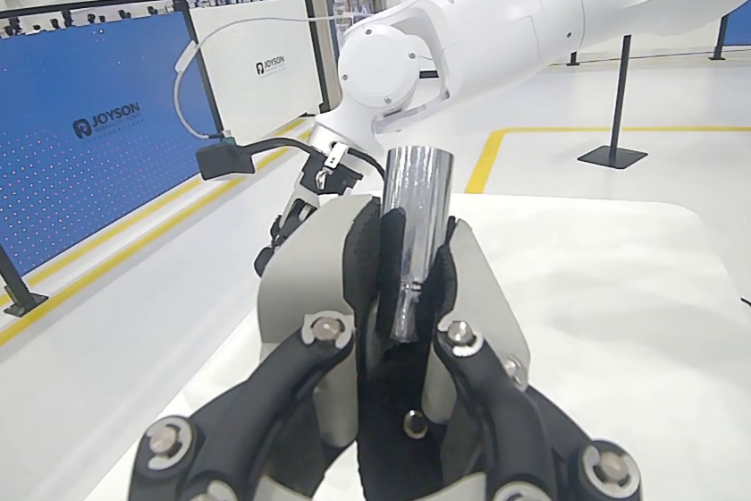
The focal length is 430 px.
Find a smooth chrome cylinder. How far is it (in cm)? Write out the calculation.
Position in the image: (417, 185)
Opposite edges: (381, 241), (440, 246)
Size in the image = √((440 − 381)² + (246 − 241)²) = 59 px
Real size ≈ 1.6 cm
Depth = focal length × real size ÷ size in the image = 430 × 1.6 ÷ 59 = 11.7 cm
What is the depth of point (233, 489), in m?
0.064
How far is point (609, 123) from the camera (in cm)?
296.2
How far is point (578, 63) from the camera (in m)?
4.787
